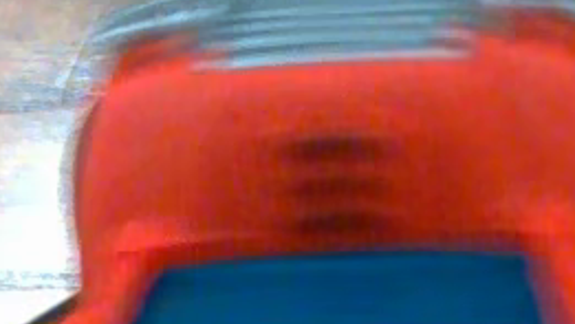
Q1. Find the distance between the surface at [344, 71] and the surface at [567, 197]. In cm, please. Spell it out.
A1. three centimetres

Q2. Give me the depth of the surface at [459, 139]. In cm, please. Spell it out.
A2. seven centimetres

Q3. Depth estimate for the red toy car located at [355, 217], please. In cm, please. Spell it out.
A3. seven centimetres

Q4. How far from the camera would you say the surface at [567, 197] is in cm? Spell it out.
A4. seven centimetres

Q5. What depth would a depth sensor at the camera report for the surface at [117, 316] in cm? Spell it out.
A5. seven centimetres

